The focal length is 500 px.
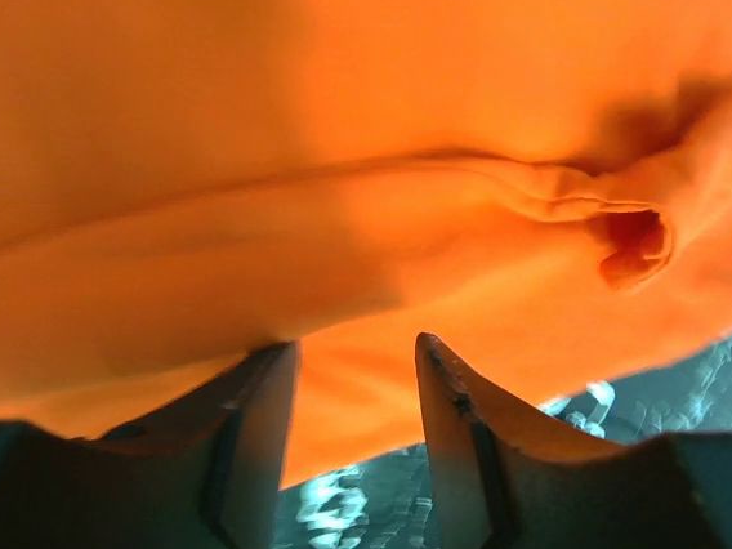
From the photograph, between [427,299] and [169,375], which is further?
[427,299]

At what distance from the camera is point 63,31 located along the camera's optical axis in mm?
90

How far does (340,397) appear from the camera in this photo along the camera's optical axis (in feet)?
0.542

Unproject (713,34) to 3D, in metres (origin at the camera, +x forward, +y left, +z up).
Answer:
(0.163, -0.113, 0.078)

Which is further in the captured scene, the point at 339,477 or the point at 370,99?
the point at 339,477

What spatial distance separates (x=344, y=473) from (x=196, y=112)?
0.493 ft

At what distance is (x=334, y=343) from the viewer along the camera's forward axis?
157 mm

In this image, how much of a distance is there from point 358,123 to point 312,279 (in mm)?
42

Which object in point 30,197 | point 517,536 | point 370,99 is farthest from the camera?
point 370,99

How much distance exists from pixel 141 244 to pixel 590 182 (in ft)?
0.437

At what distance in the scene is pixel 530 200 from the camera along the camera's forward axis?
0.507ft

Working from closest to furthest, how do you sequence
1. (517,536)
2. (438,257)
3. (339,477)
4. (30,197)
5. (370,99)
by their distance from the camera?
(517,536) < (30,197) < (370,99) < (438,257) < (339,477)

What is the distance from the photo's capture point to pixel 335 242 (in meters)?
0.133

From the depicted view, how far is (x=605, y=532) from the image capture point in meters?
0.046

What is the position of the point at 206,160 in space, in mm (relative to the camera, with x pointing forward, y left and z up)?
(113, 36, 26)

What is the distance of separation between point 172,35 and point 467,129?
0.078m

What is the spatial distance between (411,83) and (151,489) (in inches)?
4.25

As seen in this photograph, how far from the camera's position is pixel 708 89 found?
173 millimetres

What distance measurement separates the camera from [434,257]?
14.7 centimetres

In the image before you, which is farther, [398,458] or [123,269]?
[398,458]

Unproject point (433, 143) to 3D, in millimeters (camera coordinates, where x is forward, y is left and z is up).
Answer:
(137, -18, 35)

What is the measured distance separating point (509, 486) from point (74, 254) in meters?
0.098

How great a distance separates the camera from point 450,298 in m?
0.162
